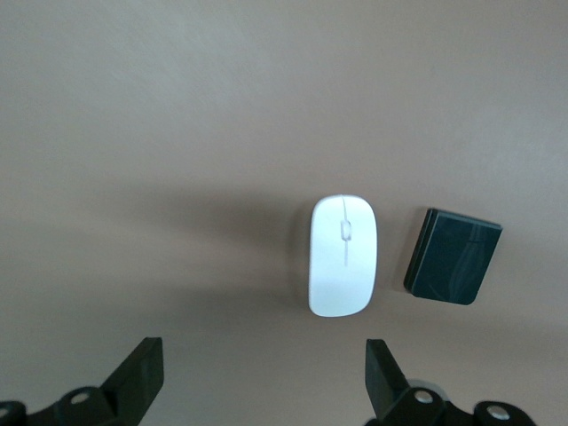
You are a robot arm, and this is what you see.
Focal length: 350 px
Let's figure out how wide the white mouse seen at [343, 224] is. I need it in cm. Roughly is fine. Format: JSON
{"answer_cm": 6}
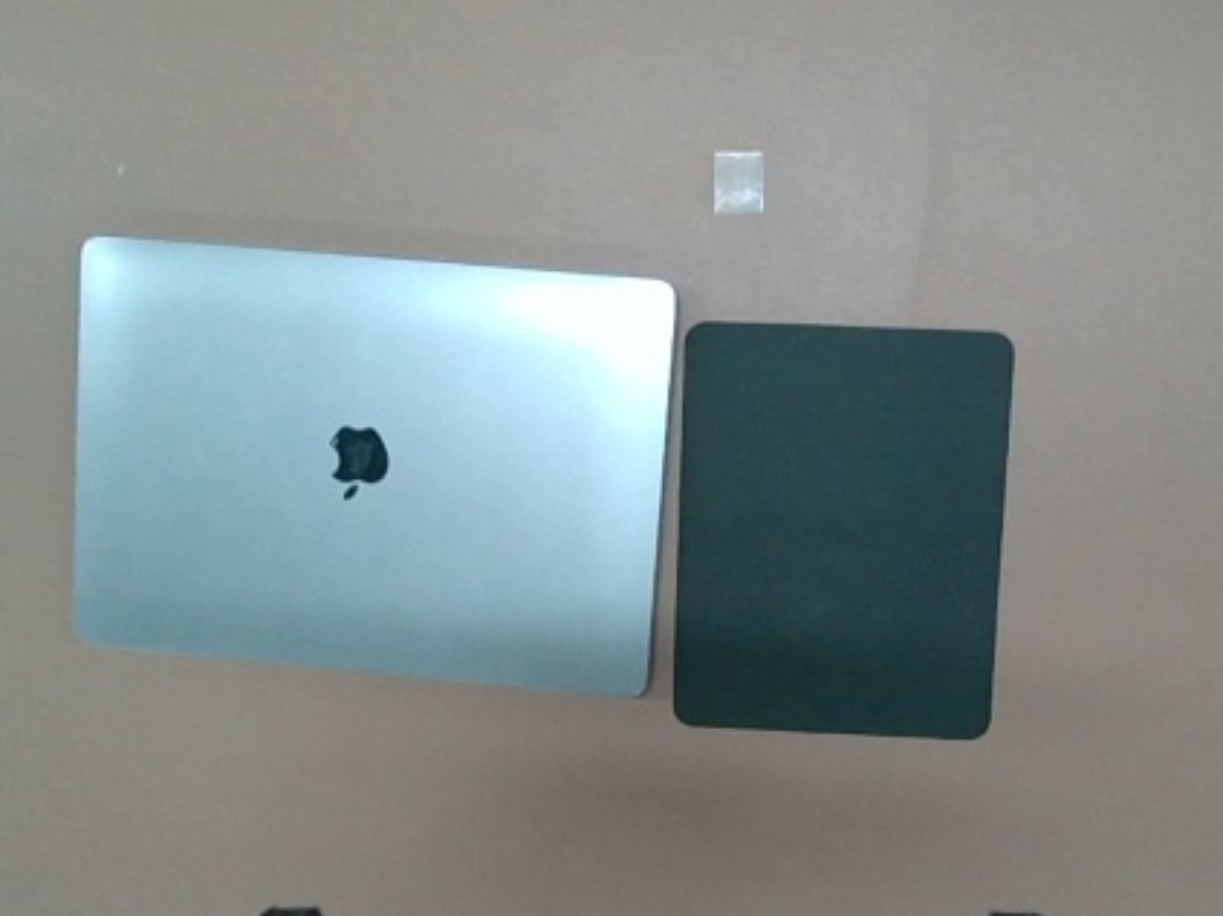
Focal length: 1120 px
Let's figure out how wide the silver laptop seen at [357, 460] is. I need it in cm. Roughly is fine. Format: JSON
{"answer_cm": 21}
